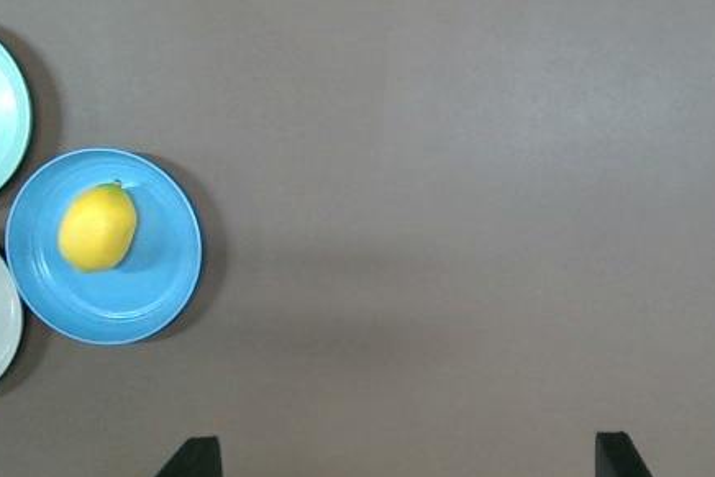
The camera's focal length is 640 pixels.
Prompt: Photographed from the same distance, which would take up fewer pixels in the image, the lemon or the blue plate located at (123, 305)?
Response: The lemon

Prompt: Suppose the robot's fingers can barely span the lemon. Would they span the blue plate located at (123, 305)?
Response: No

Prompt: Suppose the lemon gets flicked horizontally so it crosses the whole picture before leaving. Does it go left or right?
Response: Right

